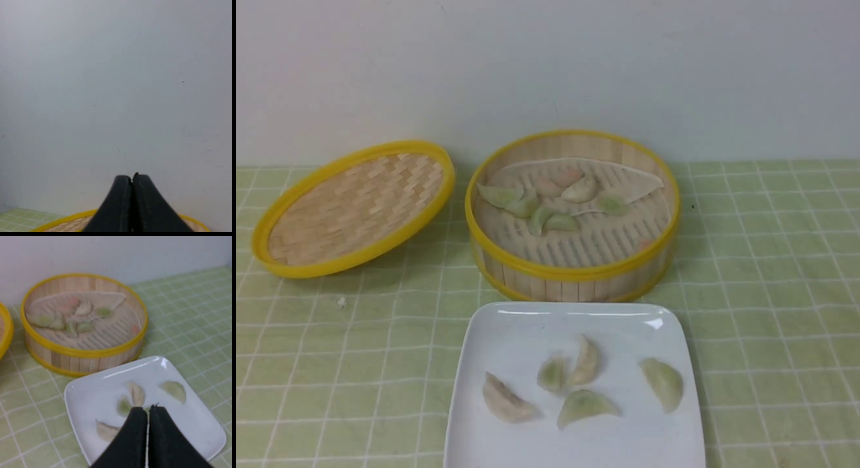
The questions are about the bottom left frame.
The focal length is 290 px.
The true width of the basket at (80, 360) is 25cm.
